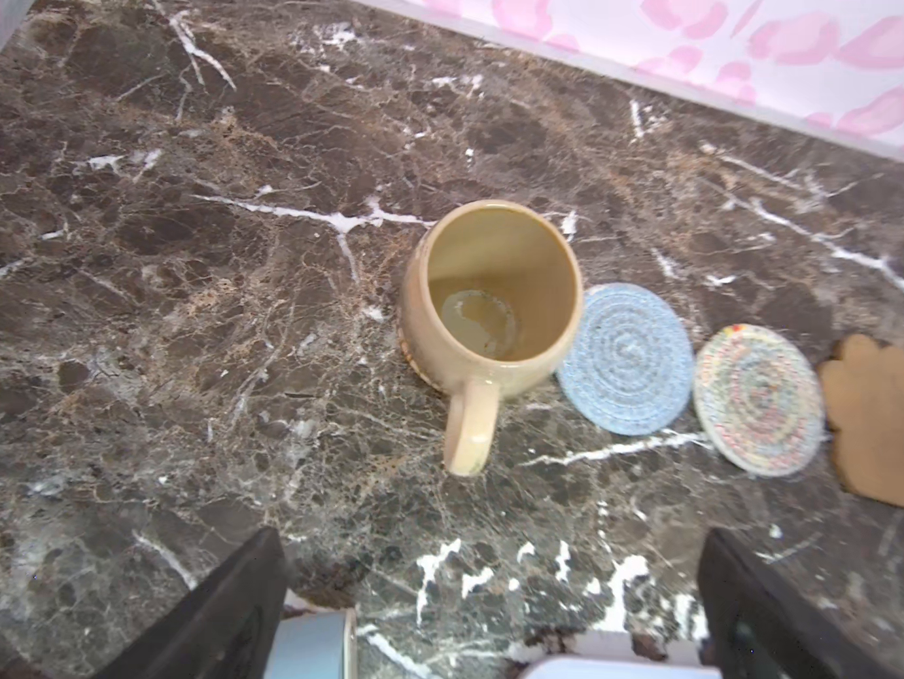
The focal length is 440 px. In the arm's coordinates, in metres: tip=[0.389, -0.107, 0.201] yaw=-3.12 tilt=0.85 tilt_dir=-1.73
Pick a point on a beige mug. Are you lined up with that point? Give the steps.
Beige mug: at (492, 297)
Where the gripper would land, going straight down: (421, 509)
Error right in the picture ~ 0.043 m
Error up in the picture ~ 0.129 m
Picture right, in the arm's axes = (cos(yaw), sin(yaw)) = (cos(-3.12), sin(-3.12)) = (-1.000, -0.022)
Picture up, in the arm's axes = (-sin(yaw), cos(yaw)) = (0.022, -1.000)
Move = error right * picture right + error up * picture up = 0.043 * (-1.000, -0.022) + 0.129 * (0.022, -1.000) = (-0.040, -0.130) m
New position = tip + move = (0.389, -0.107) + (-0.040, -0.130) = (0.349, -0.237) m
Length of the move = sqrt((-0.040)**2 + (-0.130)**2) = 0.136 m
Lined up (within 0.02 m)? 0.136 >= 0.02, so no
